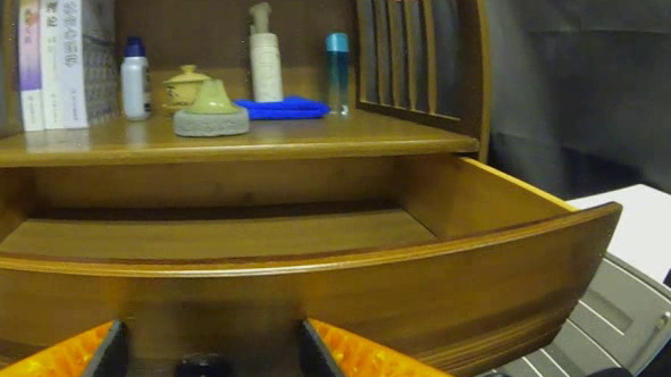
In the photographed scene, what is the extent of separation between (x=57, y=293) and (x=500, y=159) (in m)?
1.164

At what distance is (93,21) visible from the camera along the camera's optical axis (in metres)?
0.382

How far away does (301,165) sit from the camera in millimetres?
458

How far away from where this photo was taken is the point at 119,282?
119 millimetres

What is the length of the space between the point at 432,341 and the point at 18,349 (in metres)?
0.205

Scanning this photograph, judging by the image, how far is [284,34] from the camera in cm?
59.5

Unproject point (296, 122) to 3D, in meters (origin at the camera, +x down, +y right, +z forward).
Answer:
(-0.093, -0.045, 0.449)

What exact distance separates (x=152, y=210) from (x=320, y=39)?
0.444m

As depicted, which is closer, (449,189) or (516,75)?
(449,189)

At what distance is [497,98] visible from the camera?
3.448 ft

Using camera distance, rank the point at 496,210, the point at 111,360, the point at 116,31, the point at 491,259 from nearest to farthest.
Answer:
the point at 111,360
the point at 491,259
the point at 496,210
the point at 116,31

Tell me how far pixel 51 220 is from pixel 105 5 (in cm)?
38.8

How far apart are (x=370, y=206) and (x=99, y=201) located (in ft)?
1.150

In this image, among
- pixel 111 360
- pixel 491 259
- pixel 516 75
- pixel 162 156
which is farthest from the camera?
pixel 516 75

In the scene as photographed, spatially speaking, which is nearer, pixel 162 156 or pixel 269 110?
pixel 162 156

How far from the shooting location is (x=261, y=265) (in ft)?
0.449

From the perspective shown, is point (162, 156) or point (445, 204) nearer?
point (162, 156)

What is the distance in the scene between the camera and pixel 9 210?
29.2 centimetres

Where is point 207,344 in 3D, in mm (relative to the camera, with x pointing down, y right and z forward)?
(76, -48, 137)

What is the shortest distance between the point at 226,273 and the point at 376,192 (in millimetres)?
391

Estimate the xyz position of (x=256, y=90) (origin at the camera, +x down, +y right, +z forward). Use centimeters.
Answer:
(-17.1, -11.5, 53.8)

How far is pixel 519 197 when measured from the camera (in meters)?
0.288

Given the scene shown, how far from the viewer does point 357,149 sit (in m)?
0.322
